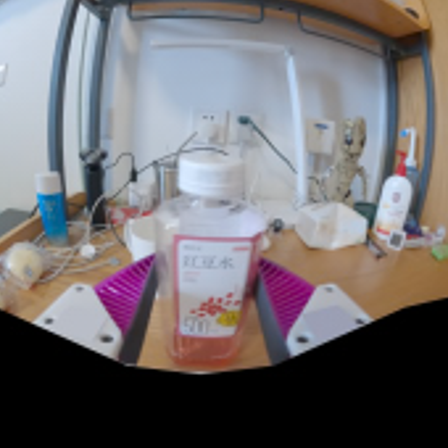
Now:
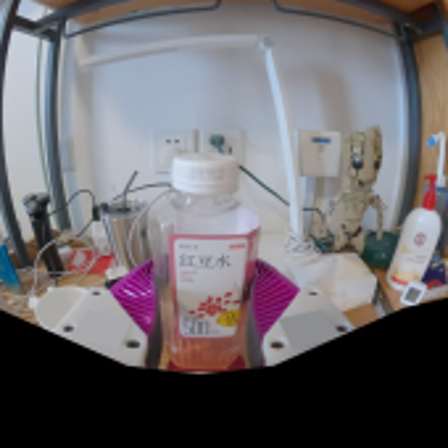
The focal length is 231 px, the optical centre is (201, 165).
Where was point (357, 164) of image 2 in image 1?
[348, 141]
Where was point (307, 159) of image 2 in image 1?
[310, 139]
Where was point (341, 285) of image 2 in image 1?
[342, 224]
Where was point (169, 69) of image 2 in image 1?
[210, 61]
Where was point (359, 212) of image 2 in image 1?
[349, 177]
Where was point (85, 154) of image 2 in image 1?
[126, 123]
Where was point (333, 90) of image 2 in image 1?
[330, 92]
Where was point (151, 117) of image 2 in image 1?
[192, 97]
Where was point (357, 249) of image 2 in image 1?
[348, 207]
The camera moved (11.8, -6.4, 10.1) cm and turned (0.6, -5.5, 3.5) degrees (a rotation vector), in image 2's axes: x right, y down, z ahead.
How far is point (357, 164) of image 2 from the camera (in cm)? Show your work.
In image 1: (348, 141)
Lens distortion: too large to triangulate
Depth ≈ 27.6 cm
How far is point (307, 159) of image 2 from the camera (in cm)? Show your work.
In image 1: (310, 139)
Lens distortion: too large to triangulate
Depth ≈ 38.0 cm
